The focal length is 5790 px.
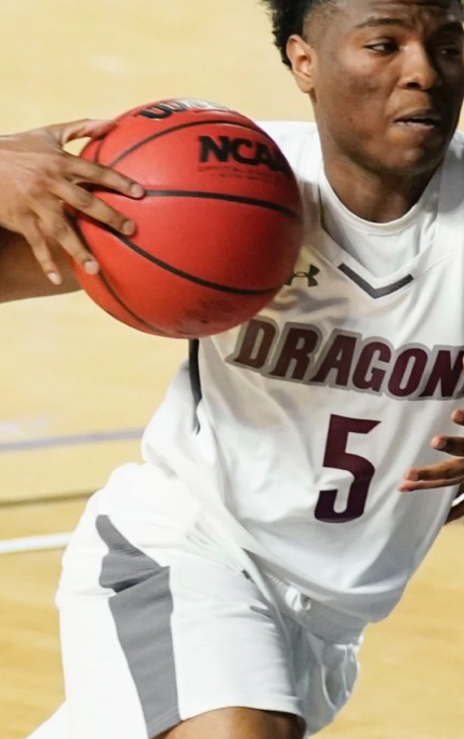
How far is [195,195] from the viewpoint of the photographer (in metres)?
7.89

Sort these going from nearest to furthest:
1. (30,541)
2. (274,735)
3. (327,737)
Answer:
(274,735)
(327,737)
(30,541)

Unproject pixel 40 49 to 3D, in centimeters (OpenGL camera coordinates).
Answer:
(-89, 150, -2709)

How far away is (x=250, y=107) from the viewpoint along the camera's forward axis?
24.6 metres

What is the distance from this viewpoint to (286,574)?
8338 mm

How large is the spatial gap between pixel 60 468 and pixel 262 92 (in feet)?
28.3

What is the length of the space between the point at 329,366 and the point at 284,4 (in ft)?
2.01

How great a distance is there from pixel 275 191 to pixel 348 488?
520 mm

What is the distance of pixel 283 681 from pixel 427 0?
3.21 feet

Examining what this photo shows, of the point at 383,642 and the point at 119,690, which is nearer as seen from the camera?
the point at 119,690

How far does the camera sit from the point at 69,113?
24.4 meters

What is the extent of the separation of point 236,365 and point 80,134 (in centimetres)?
41

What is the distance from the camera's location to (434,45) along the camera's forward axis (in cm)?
812

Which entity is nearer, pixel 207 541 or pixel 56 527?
pixel 207 541

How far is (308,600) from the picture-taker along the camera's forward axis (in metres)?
8.41

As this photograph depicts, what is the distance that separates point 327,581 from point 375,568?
107 mm

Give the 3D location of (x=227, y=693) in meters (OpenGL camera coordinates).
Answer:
(-0.01, -0.44, -7.87)

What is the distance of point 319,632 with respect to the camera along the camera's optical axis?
8.44 meters

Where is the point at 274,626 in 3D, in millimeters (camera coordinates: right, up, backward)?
(60, -364, -8211)

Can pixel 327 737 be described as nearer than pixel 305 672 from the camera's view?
No

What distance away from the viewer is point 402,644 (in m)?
14.3

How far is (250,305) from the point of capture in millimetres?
7972

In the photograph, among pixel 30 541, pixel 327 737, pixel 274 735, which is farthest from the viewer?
pixel 30 541
